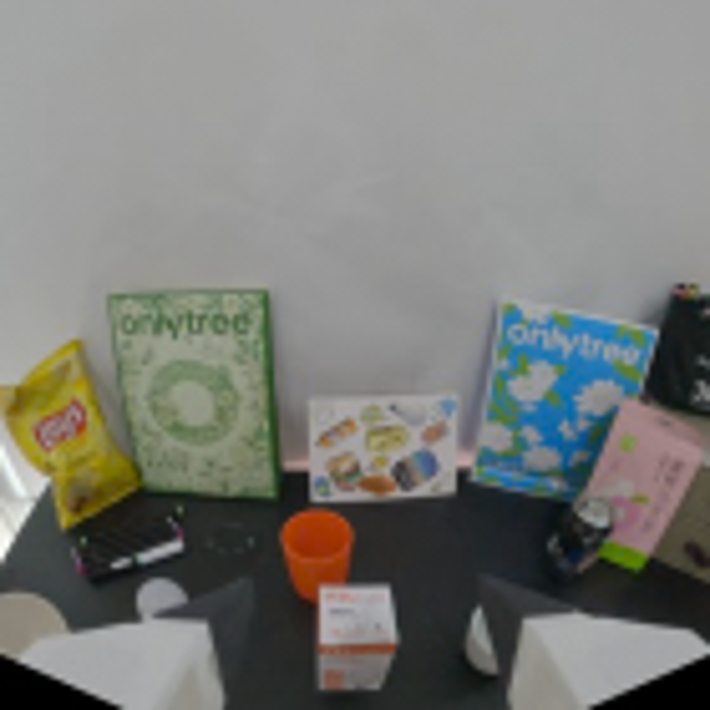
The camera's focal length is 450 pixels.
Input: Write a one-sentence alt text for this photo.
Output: A robot gripper's view of a dark table against a pale wall, with assorted packages, a cup and a can set out on it.
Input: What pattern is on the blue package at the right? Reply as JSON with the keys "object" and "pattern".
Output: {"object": "blue package", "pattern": "white flowers with green leaves"}
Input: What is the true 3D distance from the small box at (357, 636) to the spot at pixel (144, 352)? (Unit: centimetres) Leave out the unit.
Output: 41.2
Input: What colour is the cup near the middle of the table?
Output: Bright orange
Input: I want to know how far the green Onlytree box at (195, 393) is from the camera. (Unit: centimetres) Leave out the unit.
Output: 53.4
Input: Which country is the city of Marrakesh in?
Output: Marrakesh is in Morocco.
